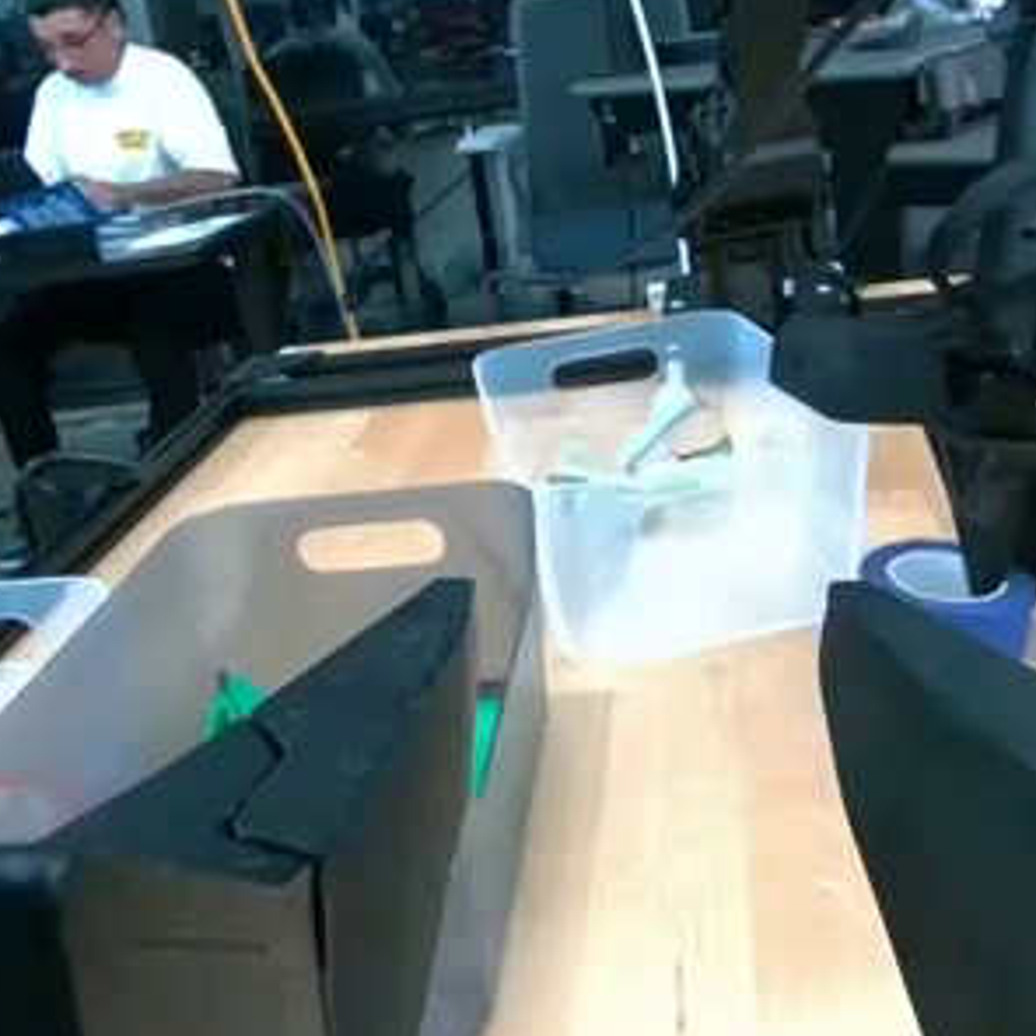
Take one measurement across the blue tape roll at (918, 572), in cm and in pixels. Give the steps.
Real span ≈ 5.9 cm
Edges: (884, 549), (1031, 623)
Span in the image = √((1031 − 884)² + (623 − 549)²) = 165 px
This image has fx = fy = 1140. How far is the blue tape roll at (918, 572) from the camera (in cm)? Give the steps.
Distance from the camera = focal length × real span ÷ span in the image = 1140 × 5.9 ÷ 165 = 40.8 cm
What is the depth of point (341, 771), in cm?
6.9
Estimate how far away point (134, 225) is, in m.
2.188
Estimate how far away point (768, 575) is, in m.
0.447
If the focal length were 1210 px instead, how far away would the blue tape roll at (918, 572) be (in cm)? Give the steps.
Distance from the camera = focal length × real span ÷ span in the image = 1210 × 5.9 ÷ 165 = 43.3 cm
